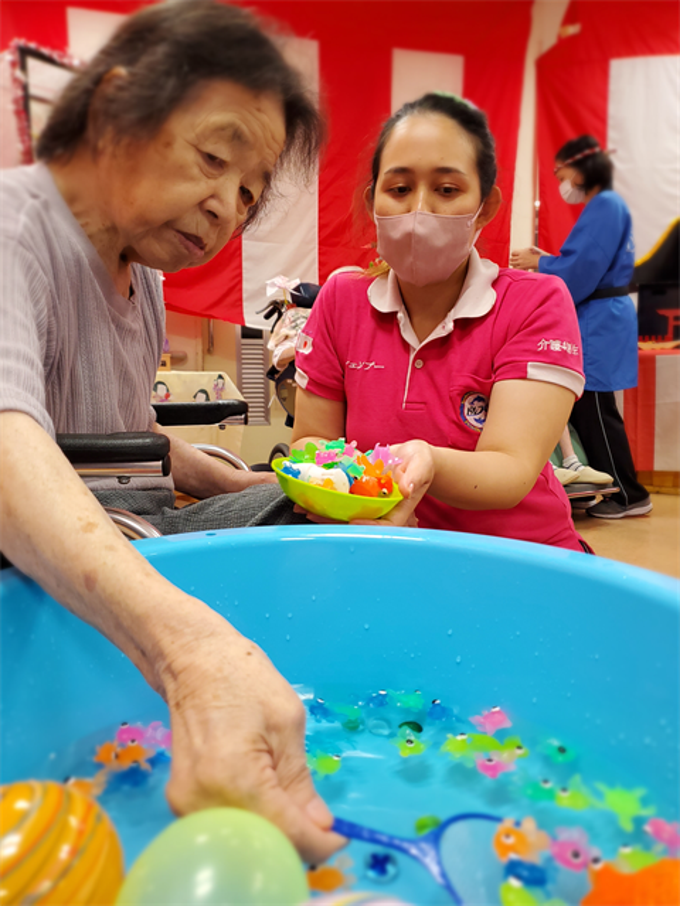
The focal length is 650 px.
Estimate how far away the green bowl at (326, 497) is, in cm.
84.1
